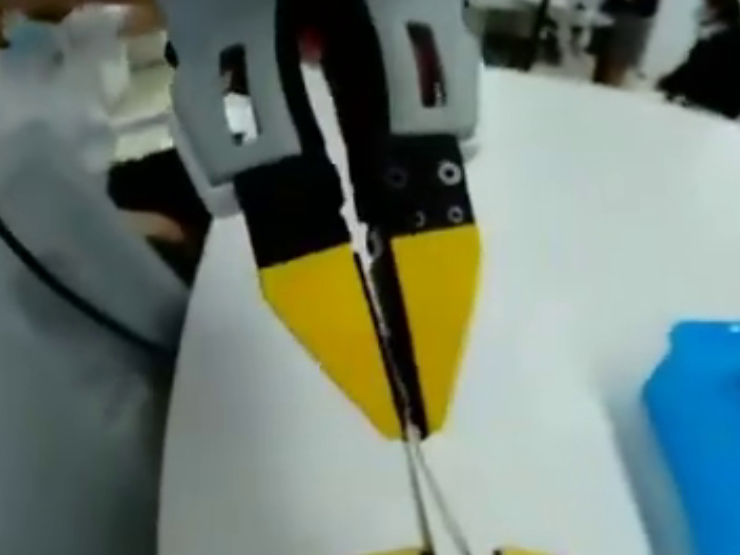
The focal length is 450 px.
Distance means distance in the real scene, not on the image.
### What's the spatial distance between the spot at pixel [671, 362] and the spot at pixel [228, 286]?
approximately 26.5 cm

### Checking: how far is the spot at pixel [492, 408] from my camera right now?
approximately 21.2 cm

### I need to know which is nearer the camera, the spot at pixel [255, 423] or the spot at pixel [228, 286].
the spot at pixel [255, 423]

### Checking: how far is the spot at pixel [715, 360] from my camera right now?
approximately 20.4 cm

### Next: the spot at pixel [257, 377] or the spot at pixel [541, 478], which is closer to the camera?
the spot at pixel [541, 478]

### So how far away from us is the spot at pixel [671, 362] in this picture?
approximately 18.4 cm

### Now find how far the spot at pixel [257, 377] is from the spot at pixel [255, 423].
approximately 2.8 cm

